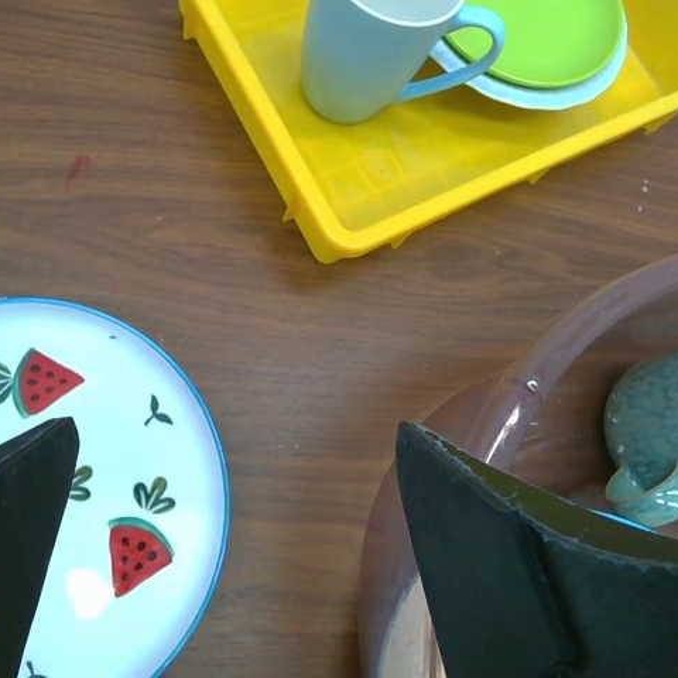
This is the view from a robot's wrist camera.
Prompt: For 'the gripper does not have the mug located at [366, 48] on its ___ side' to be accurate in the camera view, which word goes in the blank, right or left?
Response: left

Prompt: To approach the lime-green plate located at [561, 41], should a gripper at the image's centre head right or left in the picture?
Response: right

